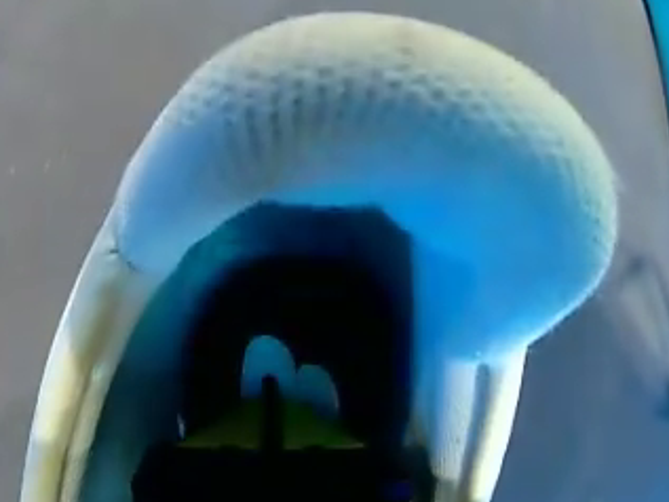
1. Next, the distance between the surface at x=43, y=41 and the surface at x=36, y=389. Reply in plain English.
About 0.126 m.
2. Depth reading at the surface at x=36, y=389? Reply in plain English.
Around 0.115 m.
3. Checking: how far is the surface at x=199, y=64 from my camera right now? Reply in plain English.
That's 0.142 m.
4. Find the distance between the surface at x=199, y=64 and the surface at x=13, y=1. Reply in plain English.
0.088 m
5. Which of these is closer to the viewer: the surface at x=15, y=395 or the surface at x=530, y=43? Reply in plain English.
The surface at x=15, y=395 is nearer the lens.
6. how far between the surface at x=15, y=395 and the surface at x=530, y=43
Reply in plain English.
approx 0.264 m
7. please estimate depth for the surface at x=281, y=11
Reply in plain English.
About 0.153 m from the camera.
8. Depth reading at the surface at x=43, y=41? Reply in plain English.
That's 0.126 m.
